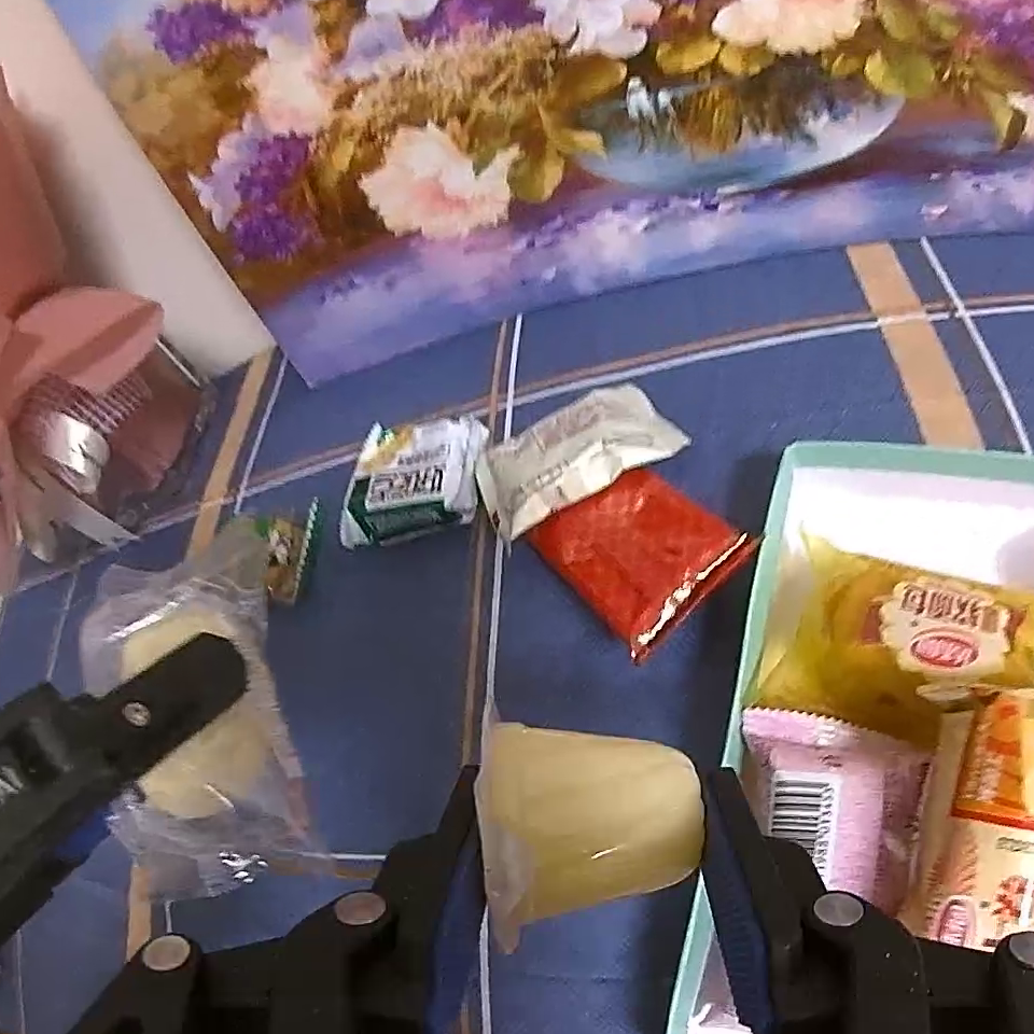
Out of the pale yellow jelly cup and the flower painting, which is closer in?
the pale yellow jelly cup
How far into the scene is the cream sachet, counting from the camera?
approximately 0.265 m
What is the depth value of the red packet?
approximately 0.239 m
